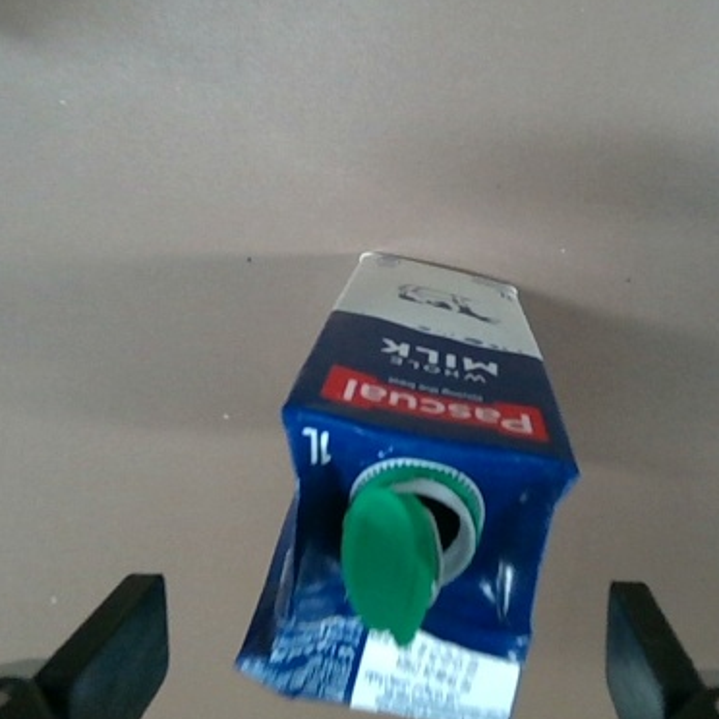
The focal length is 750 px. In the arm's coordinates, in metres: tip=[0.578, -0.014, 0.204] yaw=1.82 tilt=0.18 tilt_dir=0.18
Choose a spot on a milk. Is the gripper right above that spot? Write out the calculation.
Milk: at (424, 517)
Spot straight below the gripper: (388, 622)
Error right in the picture ≈ 0.009 m
Error up in the picture ≈ 0.027 m
Picture right, in the arm's axes = (cos(yaw), sin(yaw)) = (cos(1.82), sin(1.82)) = (-0.247, 0.969)
Picture up, in the arm's axes = (-sin(yaw), cos(yaw)) = (-0.969, -0.247)
Move = error right × picture right + error up × picture up = 0.009 × (-0.247, 0.969) + 0.027 × (-0.969, -0.247) = (-0.028, 0.002) m
Target = tip + move = (0.578, -0.014) + (-0.028, 0.002) = (0.550, -0.012) m
Distance to move = √((-0.028)² + 0.002²) = 0.028 m
Lined up (within 0.02 m)? 0.028 ≥ 0.02, so no
